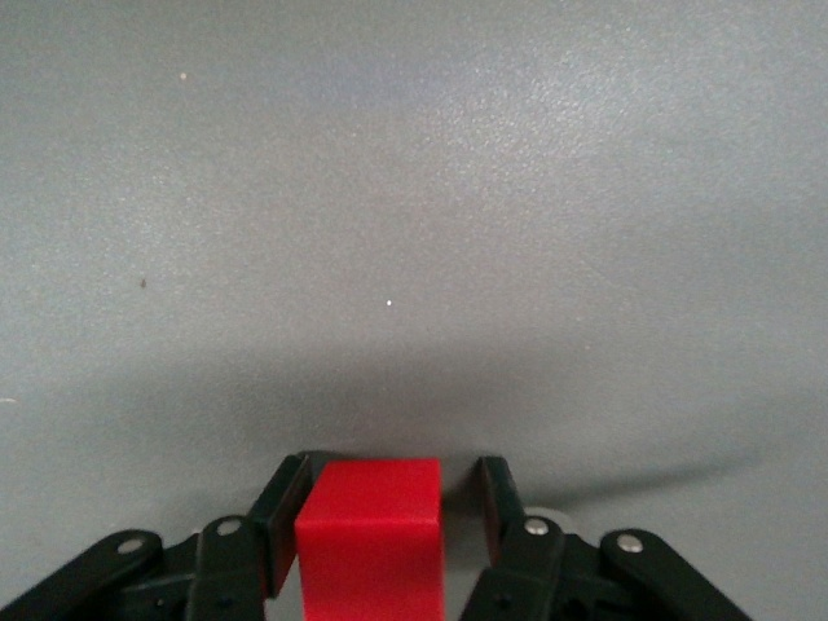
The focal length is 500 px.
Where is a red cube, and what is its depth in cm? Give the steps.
Position in the image: (369, 533)
Edges: (296, 540), (441, 540)
Size in the image = 441 - 296 = 145 px
Real size: about 3.4 cm
Distance from the camera = focal length * real size / size in the image = 500 * 3.4 / 145 = 11.7 cm
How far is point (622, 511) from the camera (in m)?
0.15
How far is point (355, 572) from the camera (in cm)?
11.8
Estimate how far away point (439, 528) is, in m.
0.12
